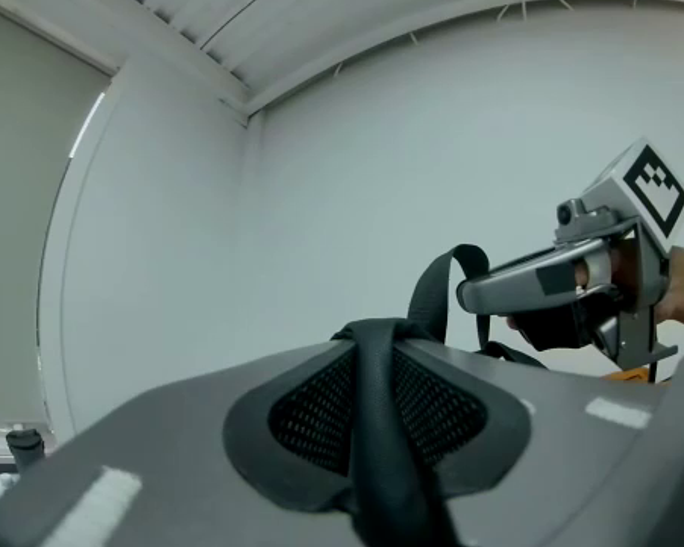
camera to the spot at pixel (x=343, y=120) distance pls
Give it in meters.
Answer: ~1.250 meters
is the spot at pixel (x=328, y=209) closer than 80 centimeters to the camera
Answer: no
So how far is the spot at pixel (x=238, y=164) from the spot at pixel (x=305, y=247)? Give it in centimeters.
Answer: ~96.0 centimeters
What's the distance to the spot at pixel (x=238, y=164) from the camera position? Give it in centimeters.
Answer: ~160.1 centimeters
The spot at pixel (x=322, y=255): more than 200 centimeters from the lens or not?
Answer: no
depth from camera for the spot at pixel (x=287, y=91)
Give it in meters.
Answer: ~1.572 meters
